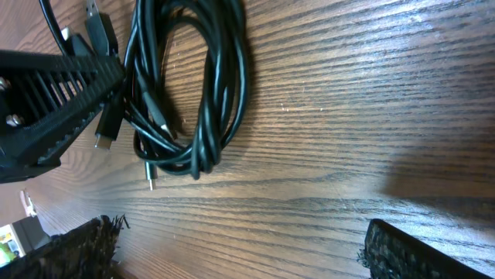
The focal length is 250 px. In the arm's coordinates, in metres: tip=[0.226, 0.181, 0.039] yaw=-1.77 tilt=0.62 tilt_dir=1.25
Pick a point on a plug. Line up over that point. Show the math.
Plug: at (98, 26)
Where the gripper would land: (300, 177)
Gap right in the picture: about -0.137 m
Gap up in the picture: about 0.076 m
Picture right, in the arm's axes = (cos(yaw), sin(yaw)) = (cos(-1.77), sin(-1.77)) = (-0.198, -0.980)
Picture up, in the arm's axes = (-sin(yaw), cos(yaw)) = (0.980, -0.198)
Move = gap right * picture right + gap up * picture up = -0.137 * (-0.198, -0.980) + 0.076 * (0.980, -0.198) = (0.102, 0.119) m
Target = tip + move = (0.226, 0.181) + (0.102, 0.119) = (0.328, 0.300) m
Length of the move = sqrt(0.102^2 + 0.119^2) = 0.157 m
Lined up before moving (within 0.02 m)? 0.157 >= 0.02, so no
